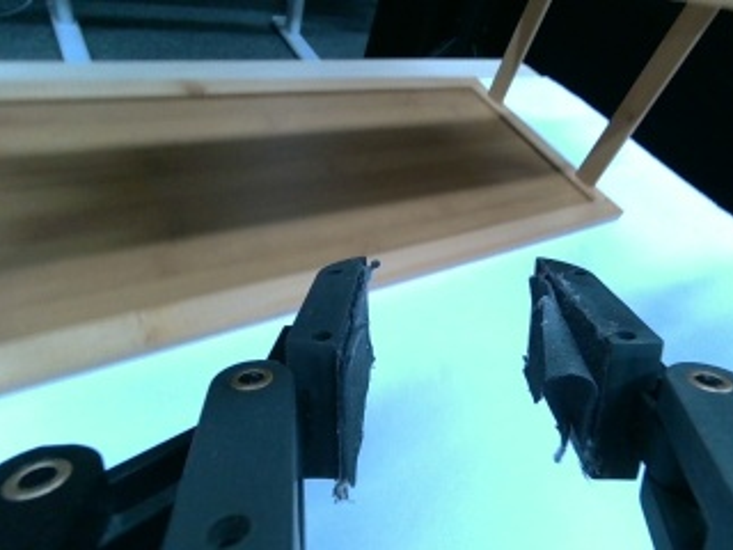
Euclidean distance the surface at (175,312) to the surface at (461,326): 159 mm
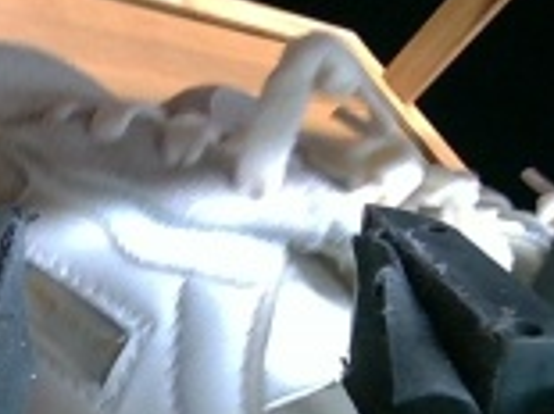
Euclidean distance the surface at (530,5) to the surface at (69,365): 1202 mm
